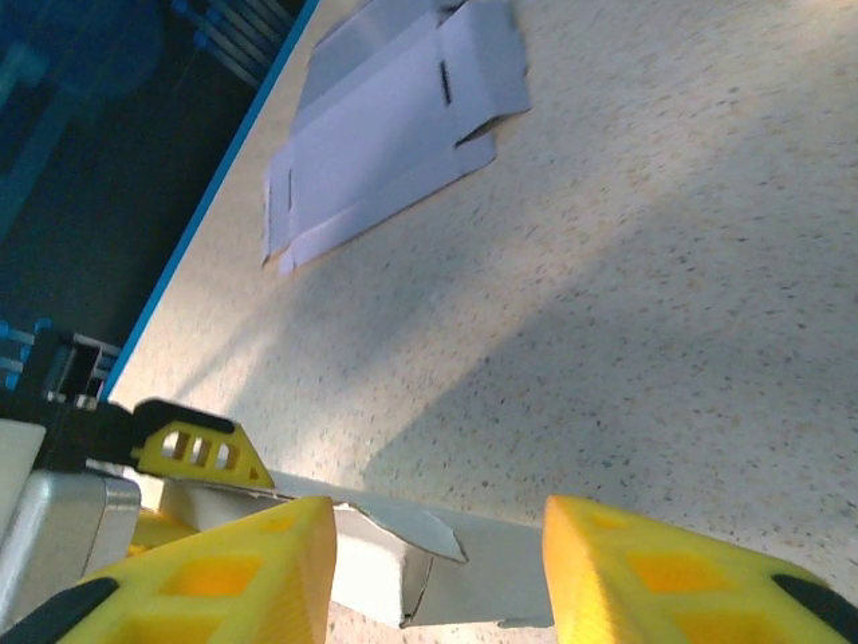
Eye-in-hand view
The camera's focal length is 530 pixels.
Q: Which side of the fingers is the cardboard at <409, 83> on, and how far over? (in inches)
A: left by 0.9 inches
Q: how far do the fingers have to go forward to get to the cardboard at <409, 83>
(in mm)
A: 435 millimeters
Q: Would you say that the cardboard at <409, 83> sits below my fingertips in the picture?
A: no
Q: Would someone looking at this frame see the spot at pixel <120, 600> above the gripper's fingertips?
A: no
